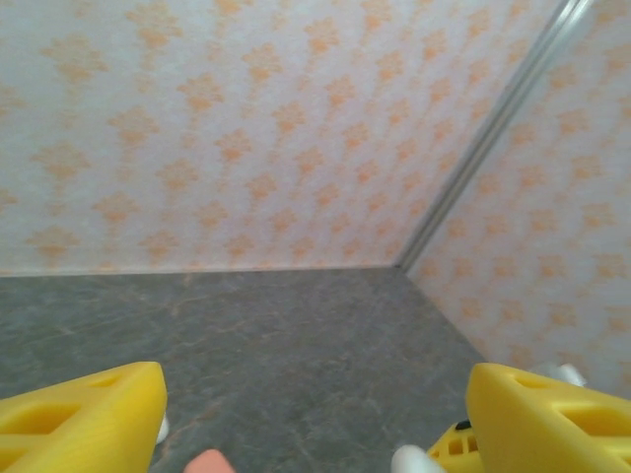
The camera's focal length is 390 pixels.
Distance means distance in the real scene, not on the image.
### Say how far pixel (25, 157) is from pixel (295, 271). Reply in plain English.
A straight line from pixel (25, 157) to pixel (295, 271) would be 47.5 cm long.

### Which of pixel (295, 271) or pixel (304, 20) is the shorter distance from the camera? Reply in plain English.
Checking pixel (295, 271) against pixel (304, 20), the one with less depth is pixel (304, 20).

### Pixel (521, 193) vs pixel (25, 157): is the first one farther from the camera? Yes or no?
Yes

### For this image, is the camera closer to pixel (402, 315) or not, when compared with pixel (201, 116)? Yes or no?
No

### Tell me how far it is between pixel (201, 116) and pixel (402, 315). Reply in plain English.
Pixel (201, 116) and pixel (402, 315) are 54.6 cm apart.

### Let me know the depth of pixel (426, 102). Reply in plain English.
The camera sees pixel (426, 102) at a depth of 71.8 cm.

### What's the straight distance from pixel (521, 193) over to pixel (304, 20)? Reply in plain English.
In the real scene, pixel (521, 193) and pixel (304, 20) are separated by 57.0 cm, point to point.

